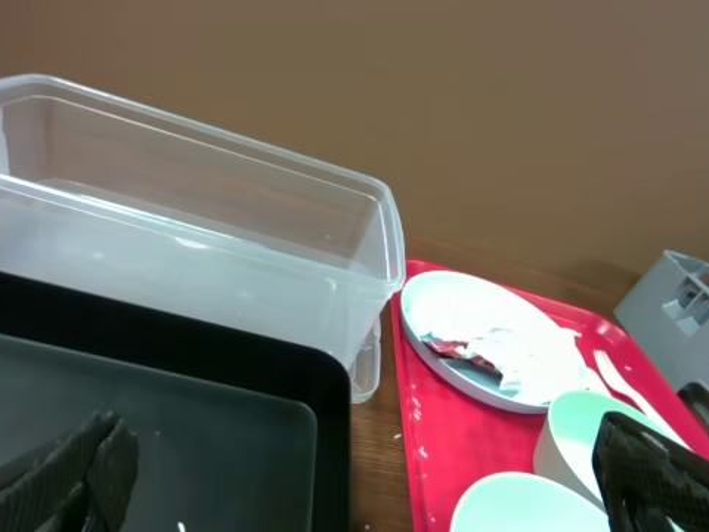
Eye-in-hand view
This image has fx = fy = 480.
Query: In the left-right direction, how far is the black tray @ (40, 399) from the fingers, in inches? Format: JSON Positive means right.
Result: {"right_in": -7.0}
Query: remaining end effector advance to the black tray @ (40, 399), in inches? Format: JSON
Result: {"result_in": 5.1}
